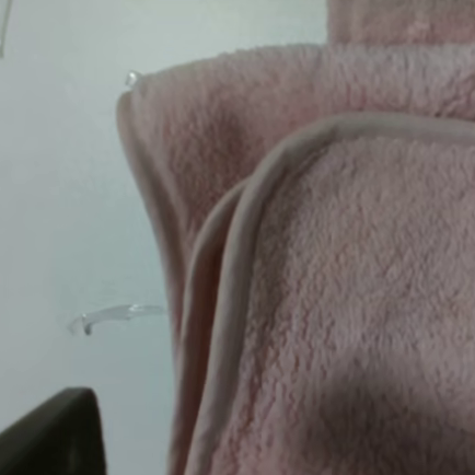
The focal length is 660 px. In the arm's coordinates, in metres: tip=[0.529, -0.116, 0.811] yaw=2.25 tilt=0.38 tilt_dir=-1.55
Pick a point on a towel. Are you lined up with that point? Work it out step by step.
Towel: pixel (419, 305)
Where the gripper would land: (407, 357)
Offset right in the picture ≈ 0.002 m
Offset up in the picture ≈ 0.012 m
Picture right, in the arm's axes = (cos(yaw), sin(yaw)) = (cos(2.25), sin(2.25)) = (-0.628, 0.778)
Picture up, in the arm's axes = (-sin(yaw), cos(yaw)) = (-0.778, -0.628)
Move = offset right · picture right + offset up · picture up = 0.002 · (-0.628, 0.778) + 0.012 · (-0.778, -0.628) = (-0.011, -0.006) m
Goal = tip + move = (0.529, -0.116) + (-0.011, -0.006) = (0.518, -0.122) m
Distance to move = √((-0.011)² + (-0.006)²) = 0.013 m
Lined up (within 0.02 m)? 0.013 < 0.02, so yes
